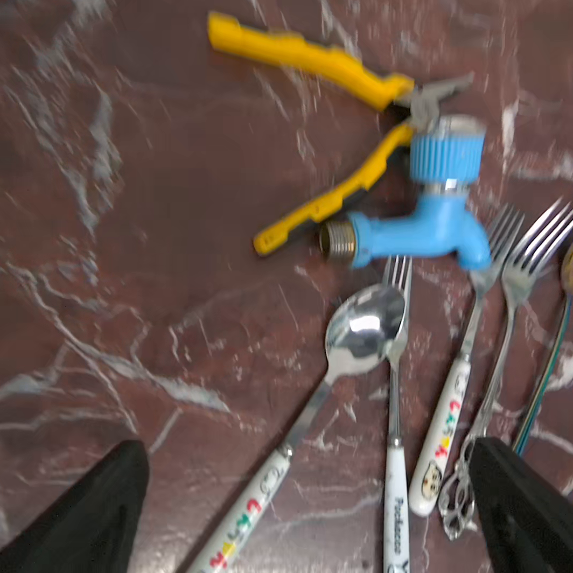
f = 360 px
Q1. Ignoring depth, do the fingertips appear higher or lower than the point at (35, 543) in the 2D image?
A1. In the 2D image, the fingertips appear higher than the point at (35, 543).

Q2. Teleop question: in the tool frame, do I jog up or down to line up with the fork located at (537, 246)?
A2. In the gripper's frame, pointing straight at the fork located at (537, 246) requires the gripper to move down.

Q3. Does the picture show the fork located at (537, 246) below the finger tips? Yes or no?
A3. No.

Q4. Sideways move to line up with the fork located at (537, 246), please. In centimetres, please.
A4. About 16.2 cm to the right, I think.

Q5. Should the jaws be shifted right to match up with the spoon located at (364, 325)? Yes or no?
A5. Yes.

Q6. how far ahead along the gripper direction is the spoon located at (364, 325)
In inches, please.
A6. Roughly 3.8 in.

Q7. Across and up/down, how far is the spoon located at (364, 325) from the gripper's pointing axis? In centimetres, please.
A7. Go 3.1 cm to the right and 3.6 cm down.

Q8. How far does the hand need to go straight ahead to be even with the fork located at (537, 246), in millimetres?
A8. I'd say 168 mm.

